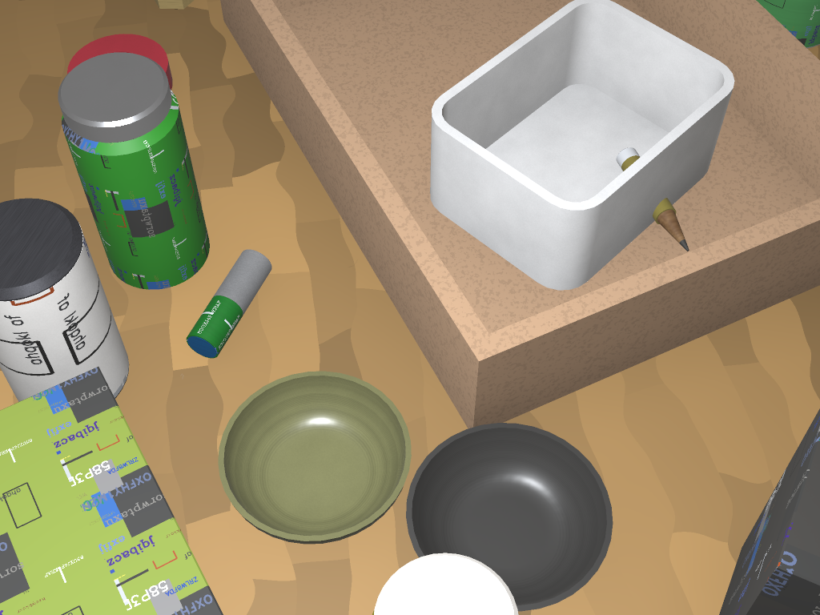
(1) What's the distance from my viewpoint to the battery at [229, 303]?
Solution: 65.5 centimeters
(2) Does the spot at [770, 11] sit beyond the 44 centimeters mark from the camera?
Solution: Yes
(3) What distance separates the bowl at [315, 457] from the can at [52, 303]?
Solution: 16.3 centimeters
(4) depth of the bowl at [315, 457]
Solution: 61.2 centimeters
(5) Can you tell me which is farther away, the spot at [531, 163] or the spot at [559, 564]?
Solution: The spot at [531, 163]
(6) Give me the depth of the spot at [522, 599].
Solution: 55.3 centimeters
(7) Measure the spot at [531, 163] to the jar at [135, 168], straight line.
Solution: 27.1 centimeters
